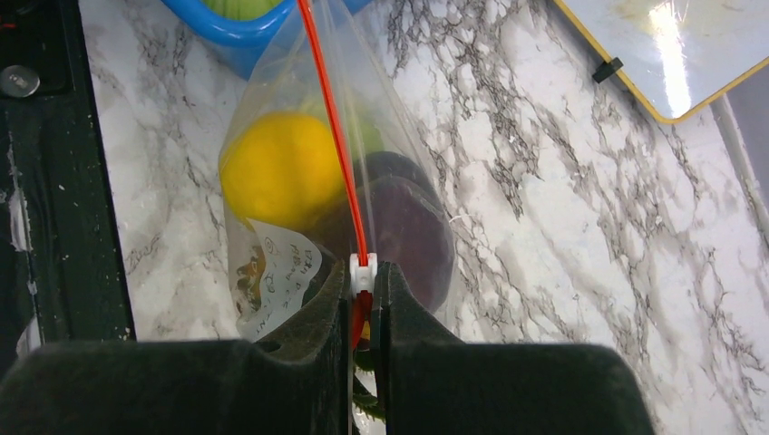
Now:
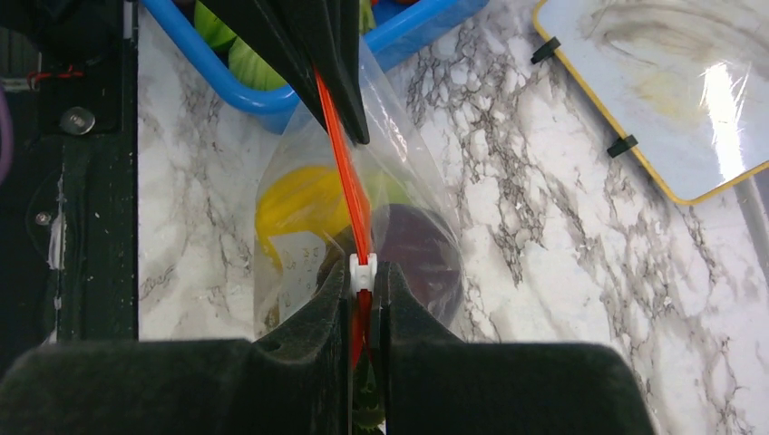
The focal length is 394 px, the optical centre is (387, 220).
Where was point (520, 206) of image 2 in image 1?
[513, 139]
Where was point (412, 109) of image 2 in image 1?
[394, 46]
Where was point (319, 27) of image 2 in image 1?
moved
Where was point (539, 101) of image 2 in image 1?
[521, 30]
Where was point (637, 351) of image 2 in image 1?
[635, 270]
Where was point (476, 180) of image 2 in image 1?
[467, 116]
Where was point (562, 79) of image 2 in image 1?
[542, 6]
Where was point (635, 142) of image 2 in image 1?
[620, 65]
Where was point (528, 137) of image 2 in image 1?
[514, 68]
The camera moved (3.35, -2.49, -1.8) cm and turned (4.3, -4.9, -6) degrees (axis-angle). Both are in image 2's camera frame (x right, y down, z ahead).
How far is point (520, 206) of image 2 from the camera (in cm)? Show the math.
In image 1: (513, 139)
Lens distortion: small
Without the rotation = (513, 139) rotated by (-4.3, 4.9, 6) degrees = (556, 183)
Parallax in x = 556 − 520 = 36 px
Pixels from centre = 556 − 387 = 169 px
Depth = (focal length × move right − pixels from centre × move ahead) ÷ parallax = (394 × 3.35 − 169 × (-1.8)) ÷ 36 = (1319.9 − (-304.2)) ÷ 36 = 1624.1 ÷ 36 = 45.1 cm
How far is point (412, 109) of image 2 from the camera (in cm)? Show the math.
In image 1: (394, 46)
Lens distortion: small
Without the rotation = (394, 46) rotated by (-4.3, 4.9, 6) degrees = (443, 83)
Parallax in x = 443 − 412 = 31 px
Pixels from centre = 443 − 387 = 56 px
Depth = (focal length × move right − pixels from centre × move ahead) ÷ parallax = (394 × 3.35 − 56 × (-1.8)) ÷ 31 = (1319.9 − (-100.8)) ÷ 31 = 1420.7 ÷ 31 = 45.8 cm
